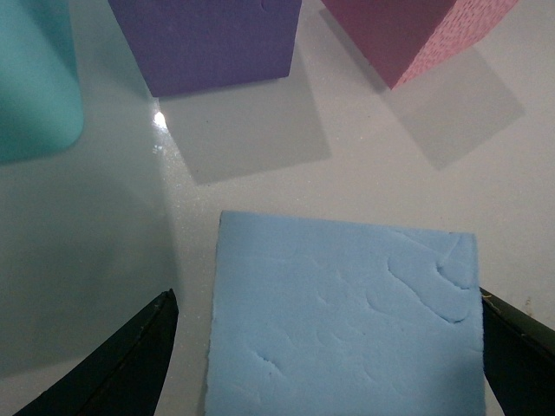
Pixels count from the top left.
Check whether the blue block near <342, 323> sits less than 7 centimetres away from the jaw tips. Yes or no?

Yes

